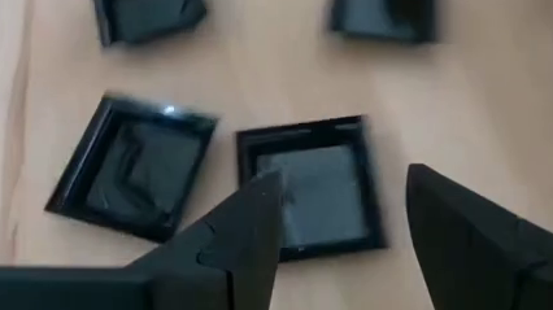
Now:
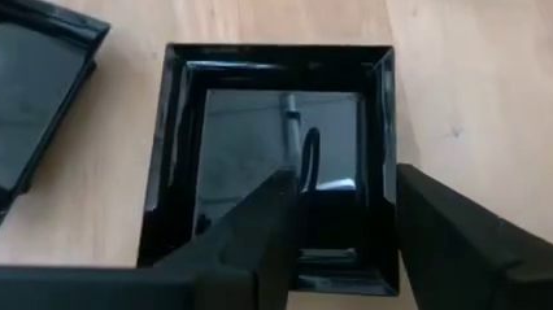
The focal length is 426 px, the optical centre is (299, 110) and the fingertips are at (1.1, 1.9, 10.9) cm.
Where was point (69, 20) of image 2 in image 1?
[192, 117]
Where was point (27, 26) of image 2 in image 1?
[161, 125]
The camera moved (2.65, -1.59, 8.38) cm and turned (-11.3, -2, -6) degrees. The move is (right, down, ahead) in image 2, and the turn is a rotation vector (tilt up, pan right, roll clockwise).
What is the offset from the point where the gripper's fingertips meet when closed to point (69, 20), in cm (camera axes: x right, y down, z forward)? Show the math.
Match in image 1: (192, 117)
Lens distortion: small
With the camera's turn undone = (192, 117) rotated by (11.3, 2, 6) degrees = (210, 22)
Disparity in x = 210 - 69 = 141 px
Pixels from centre = 210 - 299 = -89 px
Depth = (focal length · move right - pixels from centre · move ahead) / disparity = (426 · 2.65 - (-89) · 8.38) / 141 = (1128.9 - (-745.82)) / 141 = 1874.72 / 141 = 13.3 cm
Right of the camera = (x - centre x) · depth / focal length = (69 - 299) · 13.3 / 426 = -7.2 cm
Down from the camera = (y - centre y) · depth / focal length = (20 - 110) · 13.3 / 426 = -2.8 cm
Offset = (right, down, depth) - fingertips = (-7.2, -2.8, 13.3) - (1.1, 1.9, 10.9) = (-8.3, -4.7, 2.4) cm
Between the fingers? no
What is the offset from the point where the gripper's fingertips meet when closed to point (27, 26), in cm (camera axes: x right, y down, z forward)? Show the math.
Match in image 1: (161, 125)
Lens distortion: small
With the camera's turn undone = (161, 125) rotated by (11.3, 2, 6) degrees = (179, 27)
Disparity in x = 179 - 27 = 152 px
Pixels from centre = 179 - 299 = -120 px
Depth = (focal length · move right - pixels from centre · move ahead) / disparity = (426 · 2.65 - (-120) · 8.38) / 152 = (1128.9 - (-1005.6)) / 152 = 2134.5 / 152 = 14.0 cm
Right of the camera = (x - centre x) · depth / focal length = (27 - 299) · 14.0 / 426 = -8.9 cm
Down from the camera = (y - centre y) · depth / focal length = (26 - 110) · 14.0 / 426 = -2.8 cm
Offset = (right, down, depth) - fingertips = (-8.9, -2.8, 14.0) - (1.1, 1.9, 10.9) = (-10.0, -4.7, 3.1) cm
Between the fingers? no
